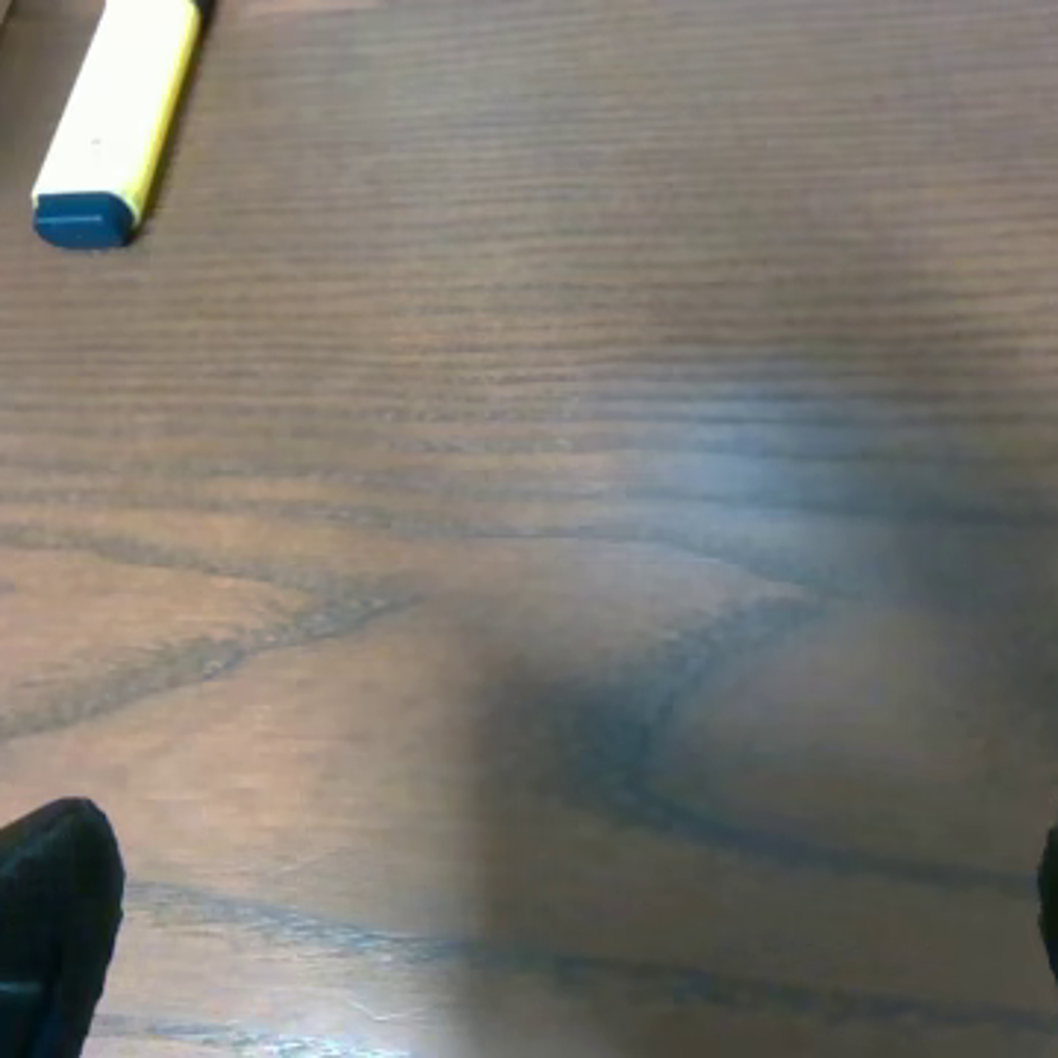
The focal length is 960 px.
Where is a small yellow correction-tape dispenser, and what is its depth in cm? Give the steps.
Location: (119, 116)
Edges: (69, 103), (164, 133)
Span in the image = √((164 - 69)² + (133 - 103)²) = 100 px
Actual span ≈ 2.6 cm
Depth = focal length × actual span / span in the image = 960 × 2.6 / 100 = 25.0 cm
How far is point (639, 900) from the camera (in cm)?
16.7
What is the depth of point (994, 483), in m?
0.193
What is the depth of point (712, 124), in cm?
23.9
